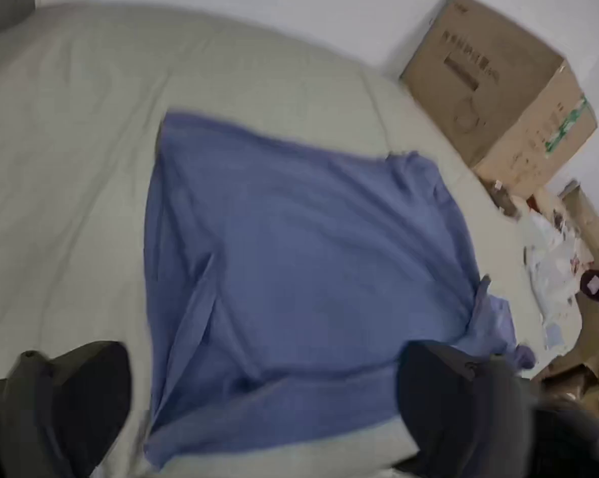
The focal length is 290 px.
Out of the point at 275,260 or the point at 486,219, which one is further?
the point at 486,219

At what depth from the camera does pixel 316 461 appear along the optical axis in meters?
0.23

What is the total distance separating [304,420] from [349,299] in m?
0.15

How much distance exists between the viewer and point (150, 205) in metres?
0.30

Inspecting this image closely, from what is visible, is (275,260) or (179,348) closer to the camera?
(179,348)

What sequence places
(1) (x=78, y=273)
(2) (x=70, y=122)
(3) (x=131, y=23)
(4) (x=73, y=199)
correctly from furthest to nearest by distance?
(3) (x=131, y=23) → (2) (x=70, y=122) → (4) (x=73, y=199) → (1) (x=78, y=273)

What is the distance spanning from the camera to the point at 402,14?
861 millimetres

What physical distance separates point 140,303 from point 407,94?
1.17m

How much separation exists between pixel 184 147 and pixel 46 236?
217 mm

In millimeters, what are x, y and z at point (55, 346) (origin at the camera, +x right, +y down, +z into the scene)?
(-213, 103, 182)

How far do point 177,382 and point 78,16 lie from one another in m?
1.03

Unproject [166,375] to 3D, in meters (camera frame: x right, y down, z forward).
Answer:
(-0.112, 0.123, 0.217)

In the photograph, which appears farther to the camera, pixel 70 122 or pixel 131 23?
pixel 131 23

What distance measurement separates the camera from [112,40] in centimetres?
47.8

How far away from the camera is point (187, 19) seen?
68.3 centimetres

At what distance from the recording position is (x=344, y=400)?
27.3 cm

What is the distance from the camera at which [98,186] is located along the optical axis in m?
0.28

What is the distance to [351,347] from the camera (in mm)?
309

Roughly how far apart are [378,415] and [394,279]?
0.19 meters

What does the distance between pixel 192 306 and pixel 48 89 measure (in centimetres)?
47.2

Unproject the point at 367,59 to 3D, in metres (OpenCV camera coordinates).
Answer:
(0.303, -0.734, 1.023)

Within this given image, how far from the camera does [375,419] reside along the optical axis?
27.4cm

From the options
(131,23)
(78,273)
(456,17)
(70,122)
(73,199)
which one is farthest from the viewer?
(456,17)
